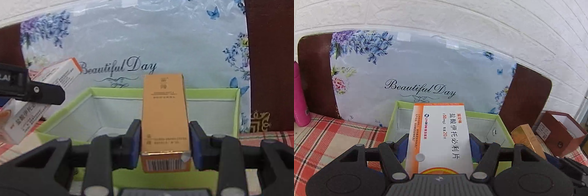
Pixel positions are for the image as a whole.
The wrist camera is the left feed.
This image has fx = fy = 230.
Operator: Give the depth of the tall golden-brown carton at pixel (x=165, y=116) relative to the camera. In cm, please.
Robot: 13.4 centimeters
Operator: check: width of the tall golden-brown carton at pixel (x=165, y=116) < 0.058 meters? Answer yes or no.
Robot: yes
